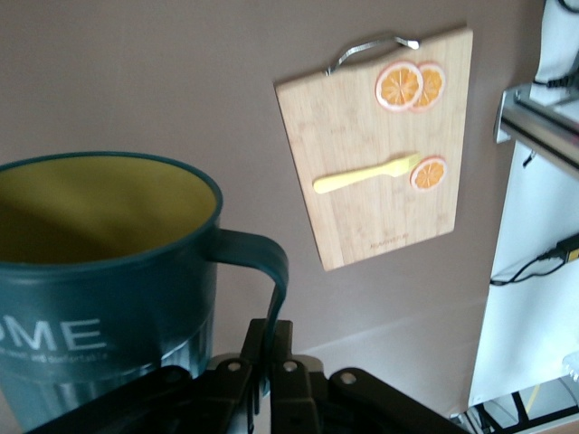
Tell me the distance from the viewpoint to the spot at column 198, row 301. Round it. Around 11 cm.
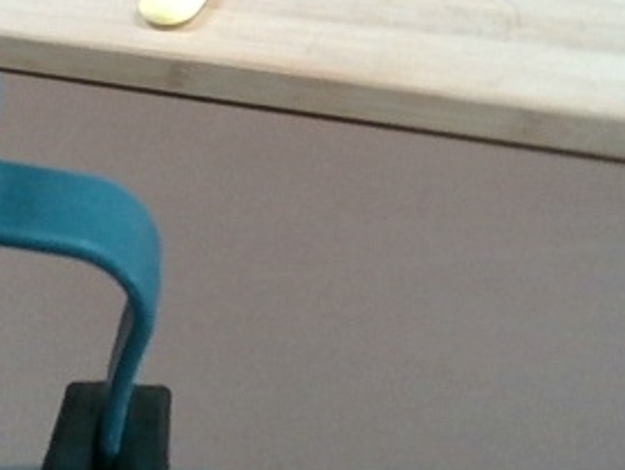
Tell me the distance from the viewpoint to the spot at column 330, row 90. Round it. Around 29 cm.
